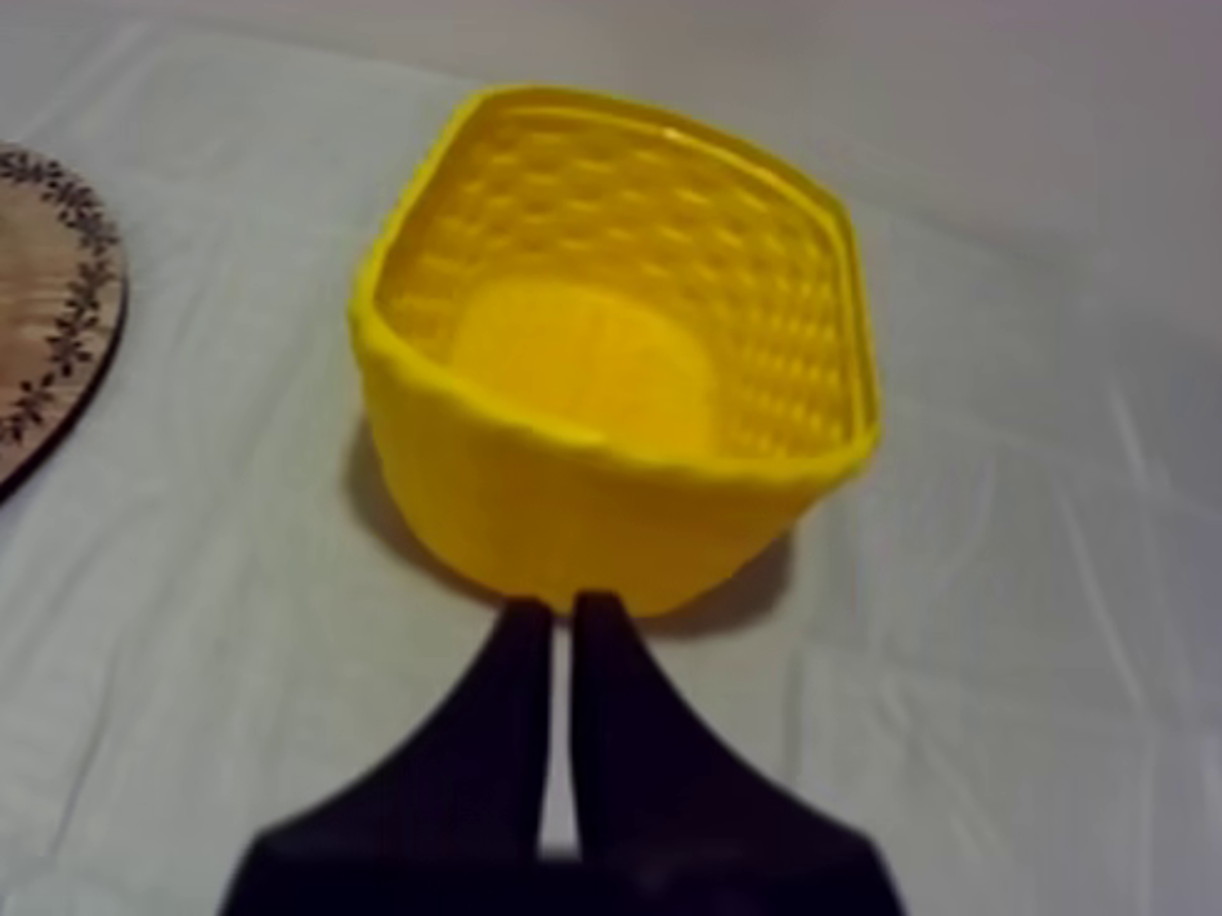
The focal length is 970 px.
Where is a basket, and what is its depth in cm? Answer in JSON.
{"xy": [615, 354], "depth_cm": 45.7}
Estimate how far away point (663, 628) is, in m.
0.367
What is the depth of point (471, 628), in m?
0.345
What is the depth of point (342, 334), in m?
0.426
